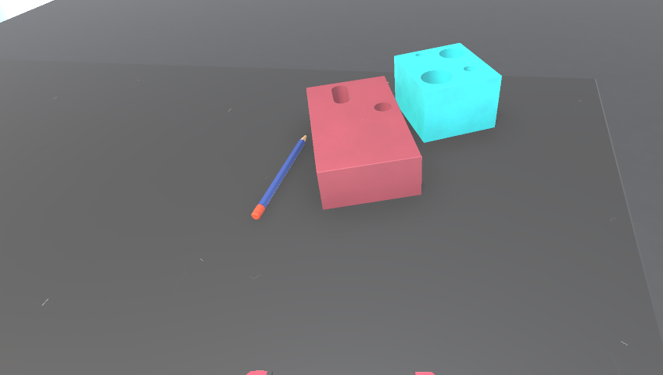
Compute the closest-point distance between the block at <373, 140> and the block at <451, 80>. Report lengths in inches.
0.5
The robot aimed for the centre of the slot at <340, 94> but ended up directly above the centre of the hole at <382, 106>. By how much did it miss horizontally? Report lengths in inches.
2.0
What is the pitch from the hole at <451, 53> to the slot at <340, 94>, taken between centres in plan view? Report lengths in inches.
4.7
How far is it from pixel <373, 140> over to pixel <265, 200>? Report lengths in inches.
4.0
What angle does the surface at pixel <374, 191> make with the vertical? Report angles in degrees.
0
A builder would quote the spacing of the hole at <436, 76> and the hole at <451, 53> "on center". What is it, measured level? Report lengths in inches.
2.1
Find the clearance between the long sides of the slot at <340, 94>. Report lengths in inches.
0.6
